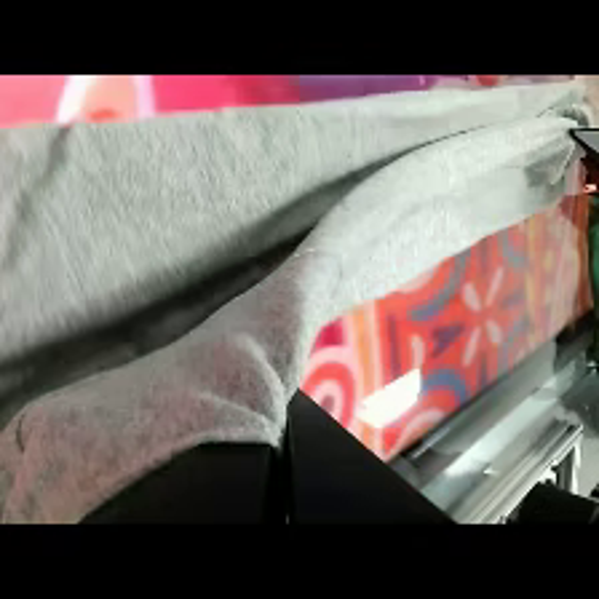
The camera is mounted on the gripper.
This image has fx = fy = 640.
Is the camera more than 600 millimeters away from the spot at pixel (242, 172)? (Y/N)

N

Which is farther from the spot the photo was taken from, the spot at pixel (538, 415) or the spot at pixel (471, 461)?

the spot at pixel (538, 415)

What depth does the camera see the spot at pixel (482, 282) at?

590 millimeters

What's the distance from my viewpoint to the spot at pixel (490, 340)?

634 millimeters

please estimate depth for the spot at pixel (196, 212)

322 millimeters

